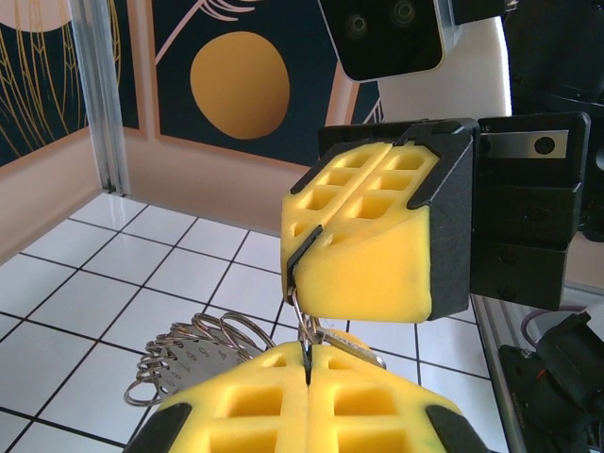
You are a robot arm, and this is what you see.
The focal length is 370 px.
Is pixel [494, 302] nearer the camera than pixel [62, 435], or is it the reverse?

pixel [62, 435]

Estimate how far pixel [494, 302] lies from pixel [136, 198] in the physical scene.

0.678 m

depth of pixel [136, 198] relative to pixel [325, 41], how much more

0.148 m

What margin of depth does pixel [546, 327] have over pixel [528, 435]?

0.169 m

